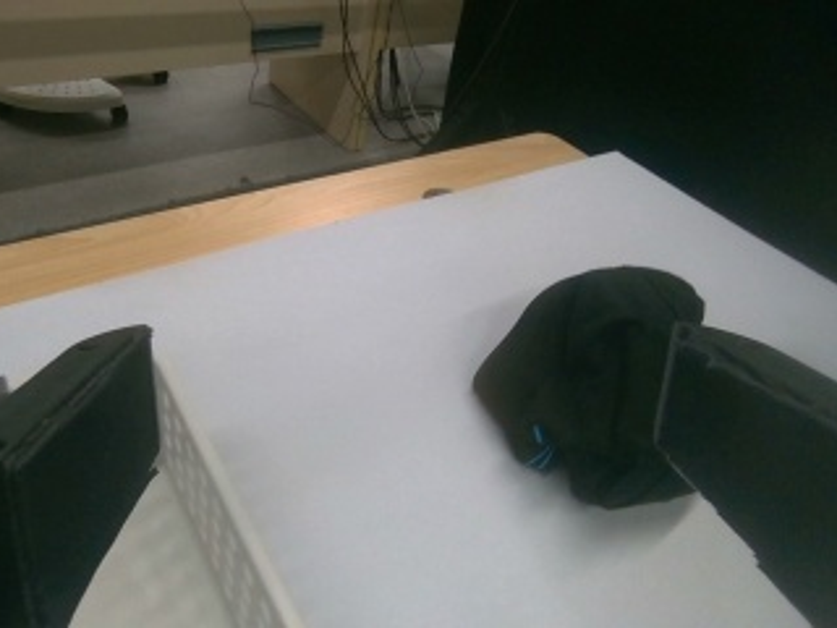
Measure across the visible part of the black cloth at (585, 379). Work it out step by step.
Actual span ≈ 13.5 cm
Edges: (576, 498), (595, 271)
Span in the image = sqrt((595 - 576)^2 + (498 - 271)^2) = 228 px
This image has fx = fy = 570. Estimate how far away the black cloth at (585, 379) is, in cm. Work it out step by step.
Distance = focal length * actual span / span in the image = 570 * 13.5 / 228 = 33.8 cm
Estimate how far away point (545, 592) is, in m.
0.29
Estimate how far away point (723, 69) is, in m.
0.86
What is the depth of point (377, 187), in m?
0.58
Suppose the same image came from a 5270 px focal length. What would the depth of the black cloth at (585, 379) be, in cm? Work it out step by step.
Distance = focal length * actual span / span in the image = 5270 * 13.5 / 228 = 312.0 cm
